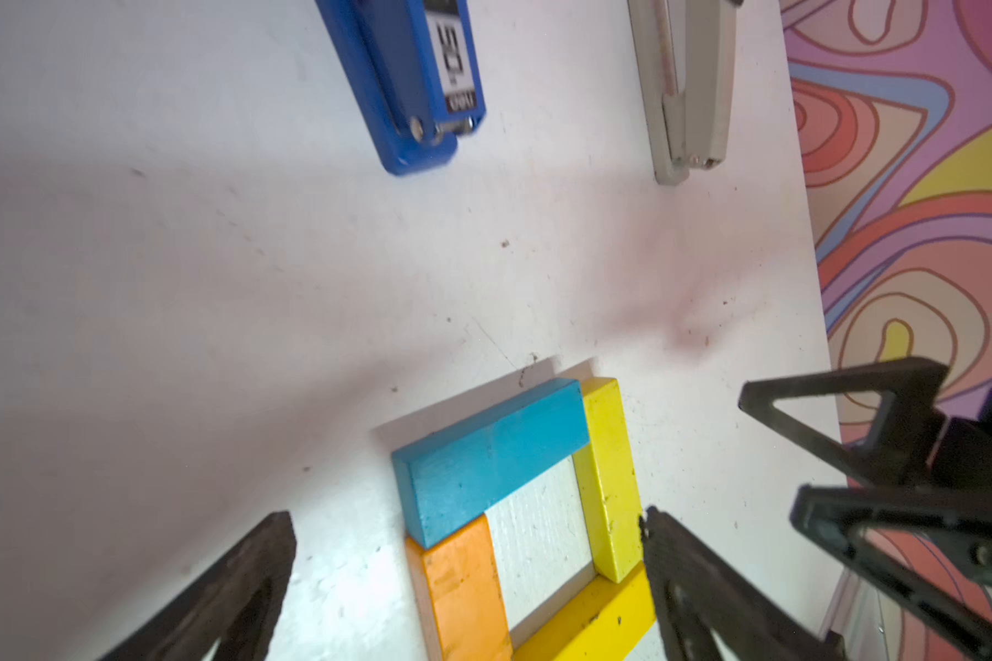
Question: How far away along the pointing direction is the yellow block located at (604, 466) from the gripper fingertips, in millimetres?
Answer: about 65 millimetres

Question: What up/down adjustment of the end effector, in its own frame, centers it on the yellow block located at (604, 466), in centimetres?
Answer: 4.7 centimetres down

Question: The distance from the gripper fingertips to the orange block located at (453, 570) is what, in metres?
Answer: about 0.042 metres

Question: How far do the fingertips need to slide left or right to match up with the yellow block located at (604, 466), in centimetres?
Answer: 6.6 centimetres right

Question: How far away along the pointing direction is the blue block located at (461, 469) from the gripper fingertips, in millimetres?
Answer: about 32 millimetres

